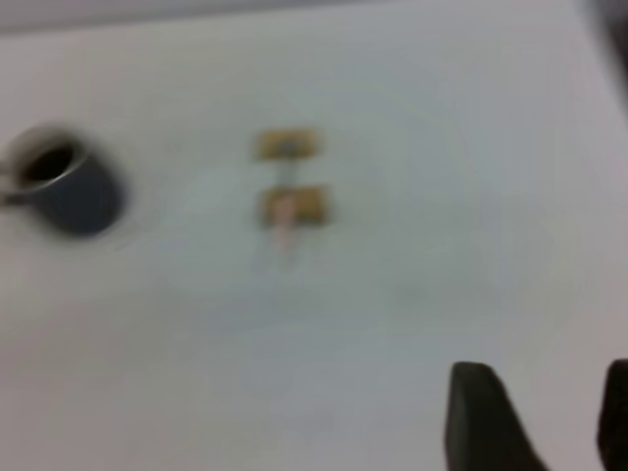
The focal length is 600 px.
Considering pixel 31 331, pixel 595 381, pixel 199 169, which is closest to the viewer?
pixel 595 381

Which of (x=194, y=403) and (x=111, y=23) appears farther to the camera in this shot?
(x=111, y=23)

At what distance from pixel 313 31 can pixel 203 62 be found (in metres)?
0.133

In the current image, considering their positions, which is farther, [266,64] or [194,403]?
[266,64]

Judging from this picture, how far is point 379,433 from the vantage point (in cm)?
46.4

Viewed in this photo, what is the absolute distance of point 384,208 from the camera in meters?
0.567

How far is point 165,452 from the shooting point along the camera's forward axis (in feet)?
1.556

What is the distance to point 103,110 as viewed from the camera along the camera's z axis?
66.6cm

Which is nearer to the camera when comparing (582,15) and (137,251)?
(137,251)

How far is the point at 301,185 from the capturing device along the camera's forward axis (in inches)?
22.03

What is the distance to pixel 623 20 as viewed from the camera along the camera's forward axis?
29.54 inches

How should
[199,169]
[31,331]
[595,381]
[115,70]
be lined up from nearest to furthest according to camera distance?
1. [595,381]
2. [31,331]
3. [199,169]
4. [115,70]

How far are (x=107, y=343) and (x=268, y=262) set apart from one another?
0.516ft

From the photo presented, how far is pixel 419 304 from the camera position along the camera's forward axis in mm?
514

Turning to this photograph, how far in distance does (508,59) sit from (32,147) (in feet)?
1.609

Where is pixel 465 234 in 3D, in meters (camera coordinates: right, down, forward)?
(0.142, -0.006, 0.544)

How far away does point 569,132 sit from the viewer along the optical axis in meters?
0.591

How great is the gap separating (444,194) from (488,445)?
495mm

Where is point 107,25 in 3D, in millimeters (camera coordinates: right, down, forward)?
(-248, -266, 741)

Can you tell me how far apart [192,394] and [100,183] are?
8.33 inches

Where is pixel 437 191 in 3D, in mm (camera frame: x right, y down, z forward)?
(122, -47, 571)

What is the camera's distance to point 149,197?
23.63 inches

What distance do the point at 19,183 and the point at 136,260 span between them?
12.2 centimetres
